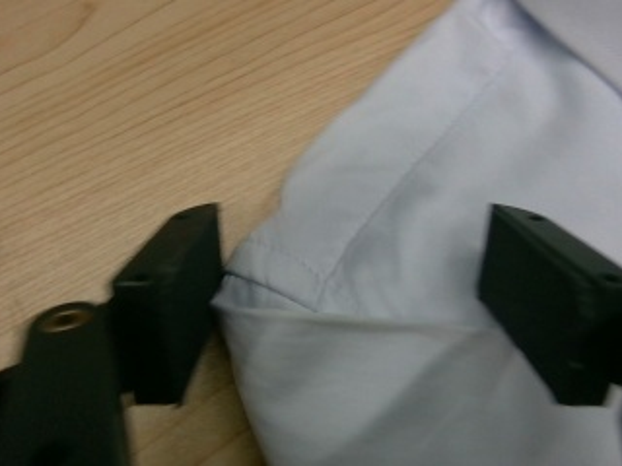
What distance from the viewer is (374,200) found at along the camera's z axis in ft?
0.35

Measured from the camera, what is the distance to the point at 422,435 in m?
0.08

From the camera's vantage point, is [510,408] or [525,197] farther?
[525,197]

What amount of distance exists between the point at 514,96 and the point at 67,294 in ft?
0.44

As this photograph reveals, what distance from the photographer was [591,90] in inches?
4.70

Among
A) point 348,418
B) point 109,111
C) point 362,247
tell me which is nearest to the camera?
point 348,418

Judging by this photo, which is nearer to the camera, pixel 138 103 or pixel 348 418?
pixel 348 418

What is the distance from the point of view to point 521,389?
82 millimetres

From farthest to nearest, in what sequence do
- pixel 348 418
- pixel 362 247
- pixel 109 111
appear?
pixel 109 111, pixel 362 247, pixel 348 418

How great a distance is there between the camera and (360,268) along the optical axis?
4.04 inches

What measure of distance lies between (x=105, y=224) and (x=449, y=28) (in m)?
0.12

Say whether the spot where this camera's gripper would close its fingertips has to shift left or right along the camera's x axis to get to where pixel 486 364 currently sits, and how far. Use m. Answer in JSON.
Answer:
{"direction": "right", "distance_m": 0.023}

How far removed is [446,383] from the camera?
80 millimetres

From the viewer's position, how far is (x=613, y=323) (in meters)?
0.06

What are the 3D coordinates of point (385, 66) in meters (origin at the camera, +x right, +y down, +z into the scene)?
(0.024, -0.053, 0.133)

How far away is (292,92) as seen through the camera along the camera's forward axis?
0.424 feet

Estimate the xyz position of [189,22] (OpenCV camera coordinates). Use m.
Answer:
(-0.040, -0.070, 0.141)

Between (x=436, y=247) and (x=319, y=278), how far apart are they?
0.119 feet

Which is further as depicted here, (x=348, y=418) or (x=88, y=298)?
(x=88, y=298)

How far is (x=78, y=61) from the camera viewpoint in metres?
0.14

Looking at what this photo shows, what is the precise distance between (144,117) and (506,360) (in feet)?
0.38

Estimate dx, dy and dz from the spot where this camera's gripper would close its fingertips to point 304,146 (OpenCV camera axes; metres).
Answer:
(-0.014, -0.032, 0.009)

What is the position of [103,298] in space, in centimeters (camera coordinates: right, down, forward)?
(-5.2, 1.6, 10.6)

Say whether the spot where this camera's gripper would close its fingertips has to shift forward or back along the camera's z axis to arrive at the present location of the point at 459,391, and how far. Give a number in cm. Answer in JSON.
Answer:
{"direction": "back", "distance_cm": 3.3}

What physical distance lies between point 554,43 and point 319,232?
0.10m

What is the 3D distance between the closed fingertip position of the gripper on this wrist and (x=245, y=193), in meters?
0.04
